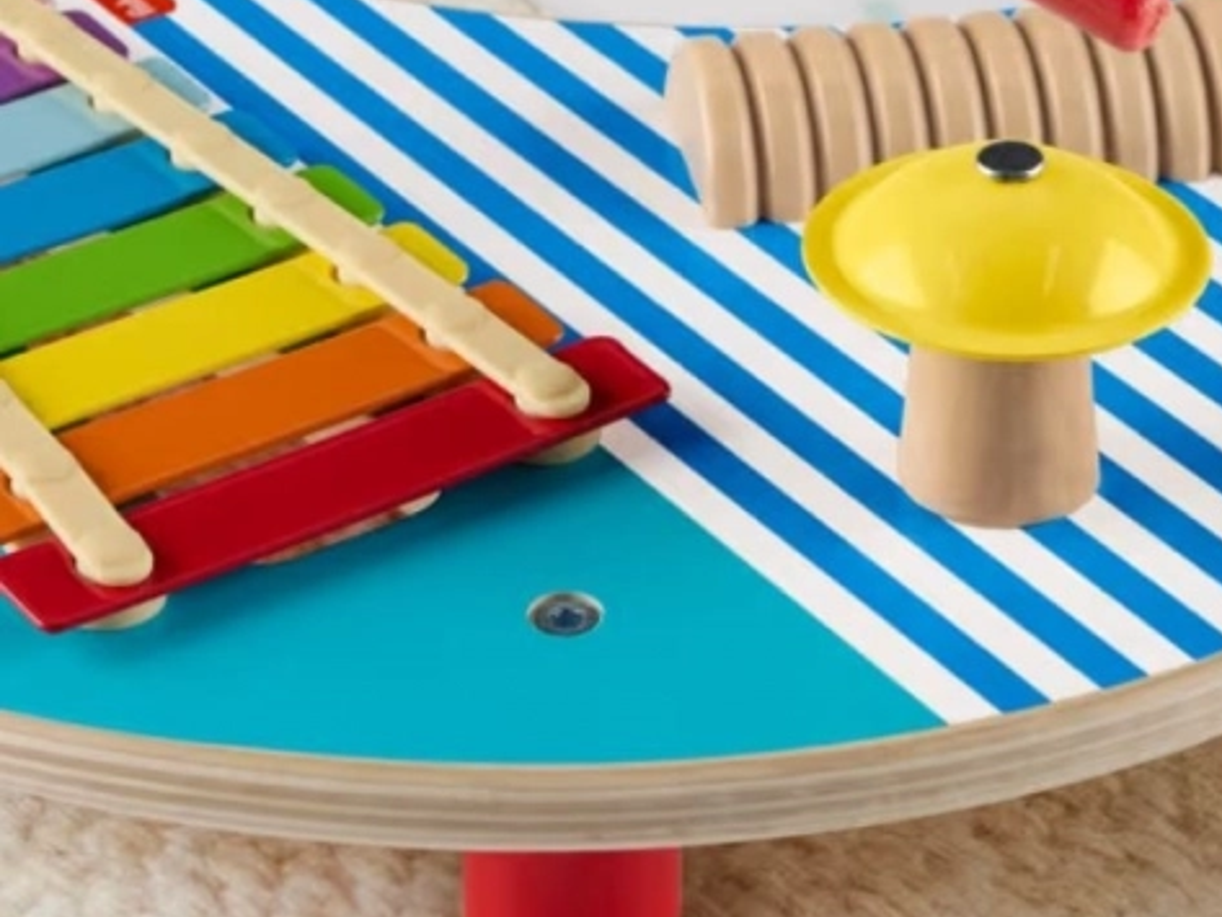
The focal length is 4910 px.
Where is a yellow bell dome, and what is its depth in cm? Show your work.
Position in the image: (1006, 254)
Opposite edges: (804, 244), (1207, 264)
Size in the image = √((1207 − 804)² + (264 − 244)²) = 403 px
True size ≈ 6.3 cm
Distance from the camera = focal length × true size / size in the image = 4910 × 6.3 / 403 = 76.8 cm
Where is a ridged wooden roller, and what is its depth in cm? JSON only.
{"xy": [959, 94], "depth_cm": 86.8}
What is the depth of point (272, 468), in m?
0.781
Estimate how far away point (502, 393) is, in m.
0.797
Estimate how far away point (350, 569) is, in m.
0.766
